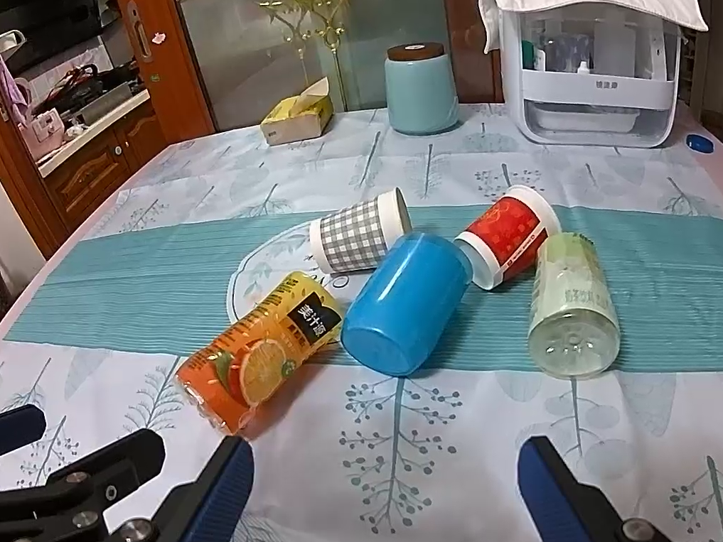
- Suppose the wrist-camera picture is spun 180 degrees. Of the teal canister or the blue cup seen at 393,325, which ends up closer to the image's bottom?
- the teal canister
- If a ripple spread out evenly in all directions from the camera, which object would it pass second, the blue cup seen at 393,325 or the teal canister?
- the teal canister
- Would it be a mistake to say the teal canister is farther from the camera than the blue cup seen at 393,325?
- no
